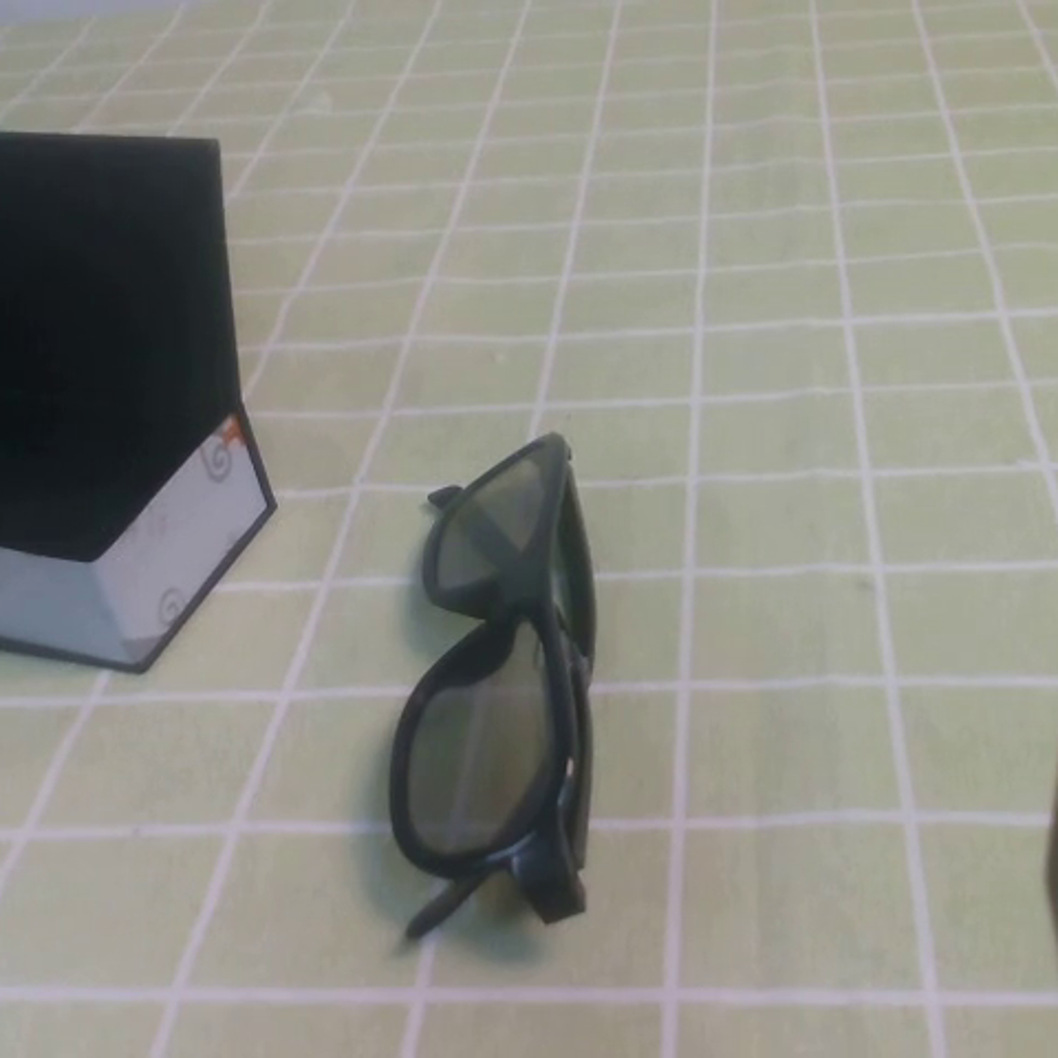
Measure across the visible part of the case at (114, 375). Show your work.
Physical size ~ 13.2 cm
Edge pixels: (114, 137), (114, 666)
Size in the image = 666 - 137 = 529 px
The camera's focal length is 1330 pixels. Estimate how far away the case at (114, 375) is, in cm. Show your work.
Depth = focal length * physical size / size in the image = 1330 * 13.2 / 529 = 33.2 cm
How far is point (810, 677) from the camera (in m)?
0.32
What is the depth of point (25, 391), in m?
0.37
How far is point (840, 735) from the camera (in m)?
0.30
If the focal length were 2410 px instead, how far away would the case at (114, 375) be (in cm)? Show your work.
Depth = focal length * physical size / size in the image = 2410 * 13.2 / 529 = 60.1 cm
